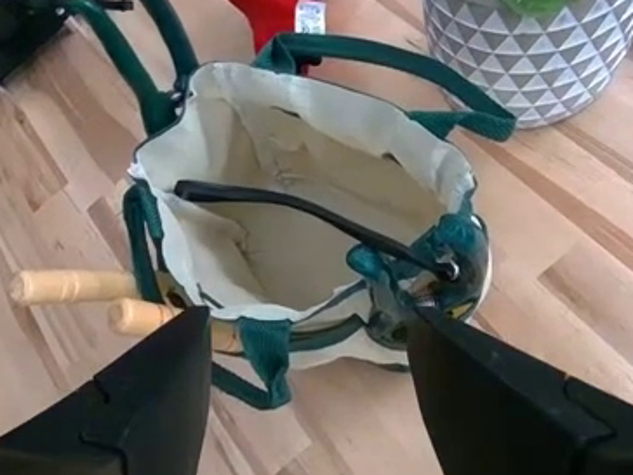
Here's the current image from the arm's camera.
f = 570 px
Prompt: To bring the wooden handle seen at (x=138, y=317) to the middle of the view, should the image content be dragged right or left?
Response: right

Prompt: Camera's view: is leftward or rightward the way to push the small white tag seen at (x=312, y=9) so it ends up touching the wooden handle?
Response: leftward

